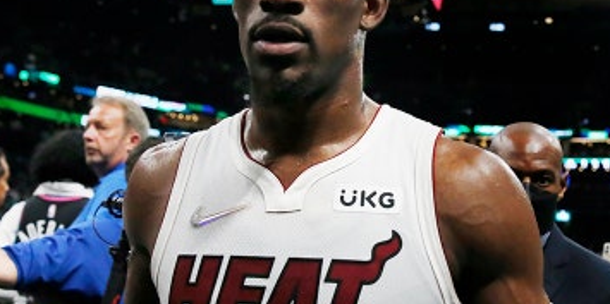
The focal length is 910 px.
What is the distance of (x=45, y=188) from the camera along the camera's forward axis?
14.5 feet

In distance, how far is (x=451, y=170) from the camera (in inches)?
71.2

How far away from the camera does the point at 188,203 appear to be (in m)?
1.94

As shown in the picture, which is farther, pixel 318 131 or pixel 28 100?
pixel 28 100

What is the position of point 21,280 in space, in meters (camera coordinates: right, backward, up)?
(-1.02, -3.33, -0.47)

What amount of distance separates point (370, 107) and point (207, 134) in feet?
1.25

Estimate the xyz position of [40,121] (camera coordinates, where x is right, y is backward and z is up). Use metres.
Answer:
(-9.47, -33.15, 1.10)

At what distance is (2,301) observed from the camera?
3410mm

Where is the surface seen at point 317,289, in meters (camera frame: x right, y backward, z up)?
(0.02, -1.74, -0.26)

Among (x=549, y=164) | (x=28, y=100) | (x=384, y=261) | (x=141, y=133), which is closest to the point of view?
(x=384, y=261)

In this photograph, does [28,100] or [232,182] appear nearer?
[232,182]

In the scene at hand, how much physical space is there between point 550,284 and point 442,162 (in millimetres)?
1274

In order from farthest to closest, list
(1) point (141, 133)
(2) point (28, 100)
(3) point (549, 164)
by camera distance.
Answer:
(2) point (28, 100) > (1) point (141, 133) > (3) point (549, 164)

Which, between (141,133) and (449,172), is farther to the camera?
(141,133)

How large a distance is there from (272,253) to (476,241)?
40cm

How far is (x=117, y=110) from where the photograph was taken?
170 inches

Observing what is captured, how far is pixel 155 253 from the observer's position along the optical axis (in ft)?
6.35

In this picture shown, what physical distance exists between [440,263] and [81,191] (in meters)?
3.02

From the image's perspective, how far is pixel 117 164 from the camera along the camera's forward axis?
433 cm

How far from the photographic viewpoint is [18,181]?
2922cm

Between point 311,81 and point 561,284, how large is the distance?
1.43 m

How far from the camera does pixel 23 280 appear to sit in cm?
334

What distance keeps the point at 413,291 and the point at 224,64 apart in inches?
1298
